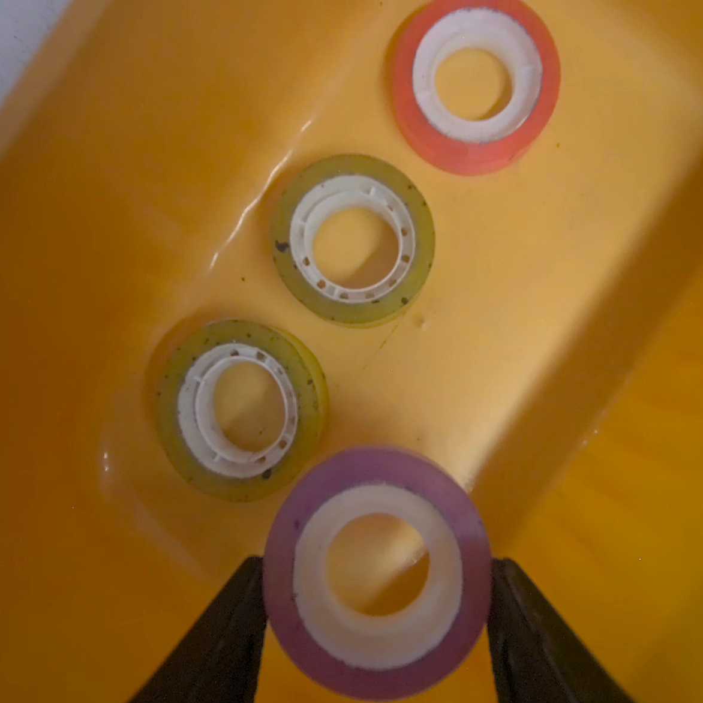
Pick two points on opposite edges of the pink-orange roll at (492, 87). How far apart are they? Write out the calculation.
True span ≈ 5.2 cm
Endpoints: (393, 87), (559, 87)
Span in the image = 559 − 393 = 166 px
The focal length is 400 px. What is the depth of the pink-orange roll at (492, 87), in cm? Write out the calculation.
Distance from the camera = focal length × true span ÷ span in the image = 400 × 5.2 ÷ 166 = 12.5 cm
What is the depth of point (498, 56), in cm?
13.2
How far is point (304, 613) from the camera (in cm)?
8.8
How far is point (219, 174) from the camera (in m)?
0.121
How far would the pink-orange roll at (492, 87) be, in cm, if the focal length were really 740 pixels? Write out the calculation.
Distance from the camera = focal length × true span ÷ span in the image = 740 × 5.2 ÷ 166 = 23.2 cm
